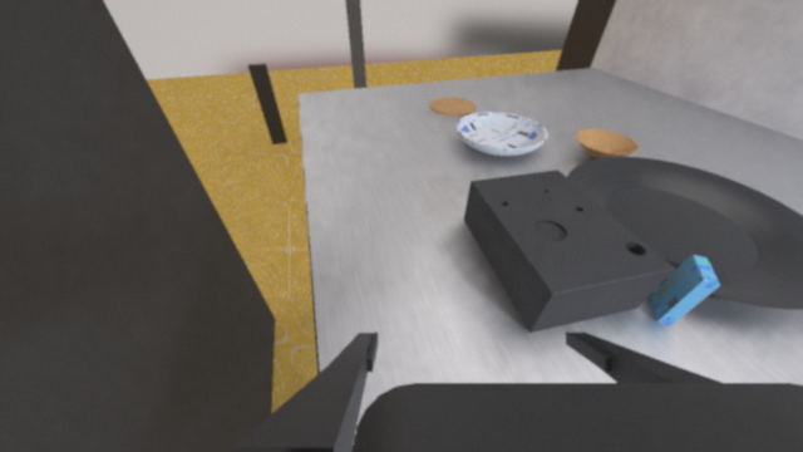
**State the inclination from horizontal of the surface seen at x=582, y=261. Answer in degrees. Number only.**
0

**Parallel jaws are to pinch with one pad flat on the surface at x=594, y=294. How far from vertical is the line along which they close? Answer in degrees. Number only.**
90

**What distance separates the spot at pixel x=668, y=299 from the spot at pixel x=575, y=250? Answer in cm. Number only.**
9.0

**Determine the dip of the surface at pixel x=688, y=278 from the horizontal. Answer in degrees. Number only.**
90

